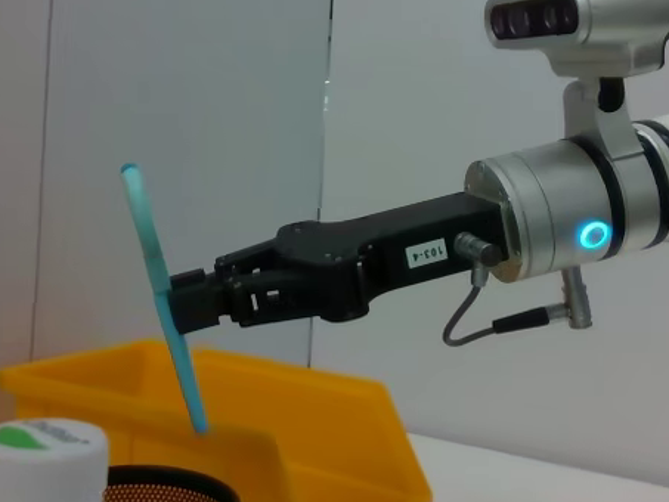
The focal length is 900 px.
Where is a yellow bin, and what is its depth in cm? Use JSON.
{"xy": [310, 446], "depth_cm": 56.4}
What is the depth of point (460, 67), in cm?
87.1
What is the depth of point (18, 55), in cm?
56.2
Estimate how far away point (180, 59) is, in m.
0.712
